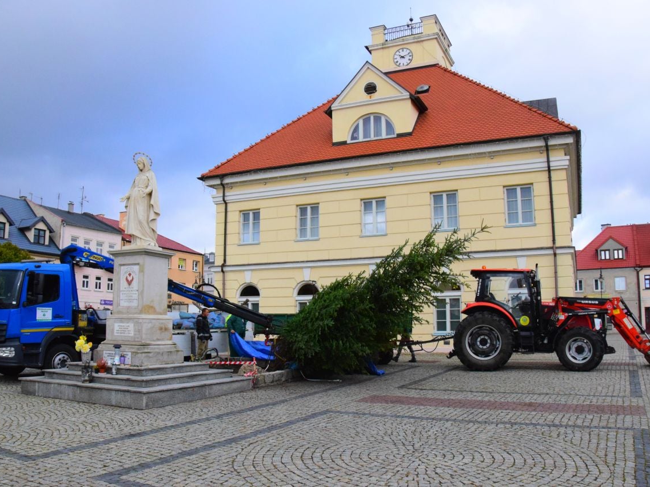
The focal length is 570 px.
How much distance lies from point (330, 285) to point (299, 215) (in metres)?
10.6

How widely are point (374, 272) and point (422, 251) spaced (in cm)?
110

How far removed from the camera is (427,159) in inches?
801

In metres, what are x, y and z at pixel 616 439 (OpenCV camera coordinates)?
(3.25, 2.19, 6.39)

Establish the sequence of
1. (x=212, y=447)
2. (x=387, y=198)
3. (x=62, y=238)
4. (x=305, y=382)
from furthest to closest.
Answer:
(x=62, y=238) → (x=387, y=198) → (x=305, y=382) → (x=212, y=447)

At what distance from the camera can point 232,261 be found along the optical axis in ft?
76.7

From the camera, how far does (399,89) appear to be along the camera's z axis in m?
21.5

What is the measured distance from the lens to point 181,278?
185 ft

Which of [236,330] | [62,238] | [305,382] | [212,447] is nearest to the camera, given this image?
[212,447]

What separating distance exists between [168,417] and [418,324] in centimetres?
649

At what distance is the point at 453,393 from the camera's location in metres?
10.4

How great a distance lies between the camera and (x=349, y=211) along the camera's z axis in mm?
21550

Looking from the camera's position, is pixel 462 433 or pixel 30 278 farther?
pixel 30 278

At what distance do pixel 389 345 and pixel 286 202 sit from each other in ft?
35.9

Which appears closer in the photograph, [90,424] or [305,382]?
[90,424]

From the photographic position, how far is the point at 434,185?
66.9ft

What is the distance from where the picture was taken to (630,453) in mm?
5819

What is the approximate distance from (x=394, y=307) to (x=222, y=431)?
5.89m

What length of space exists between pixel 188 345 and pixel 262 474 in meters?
11.2

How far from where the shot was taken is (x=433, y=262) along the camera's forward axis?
472 inches

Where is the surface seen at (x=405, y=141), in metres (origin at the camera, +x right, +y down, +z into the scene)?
(2.96, -3.78, 21.14)

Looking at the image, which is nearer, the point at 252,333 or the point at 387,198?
the point at 252,333

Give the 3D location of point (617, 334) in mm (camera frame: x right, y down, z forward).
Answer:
(21470, 6678, 42106)
